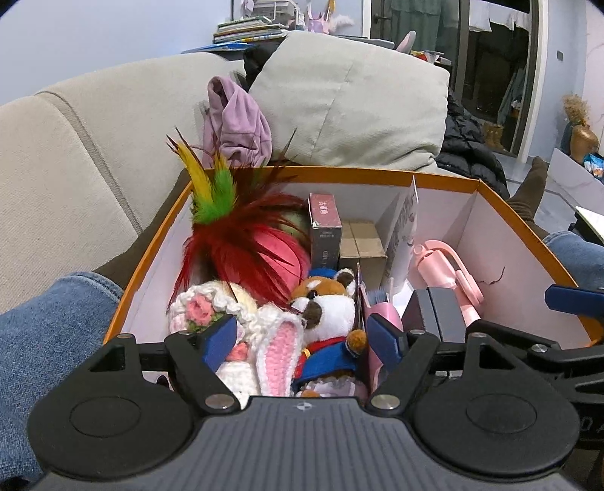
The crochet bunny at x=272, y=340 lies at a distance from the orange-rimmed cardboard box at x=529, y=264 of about 22 cm.
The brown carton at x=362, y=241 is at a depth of 25 cm.
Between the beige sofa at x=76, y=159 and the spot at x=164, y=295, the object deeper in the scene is the beige sofa at x=76, y=159.
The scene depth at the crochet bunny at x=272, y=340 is 16 cm.
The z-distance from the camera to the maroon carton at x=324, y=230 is 22 cm.
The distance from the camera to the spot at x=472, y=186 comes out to 26 cm.
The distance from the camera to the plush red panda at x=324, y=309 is 18 cm.
